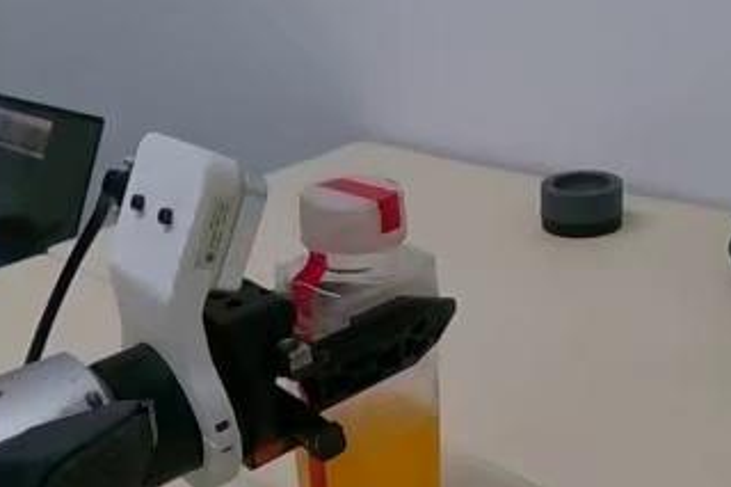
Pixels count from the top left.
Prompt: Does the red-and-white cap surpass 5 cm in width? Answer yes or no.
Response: No

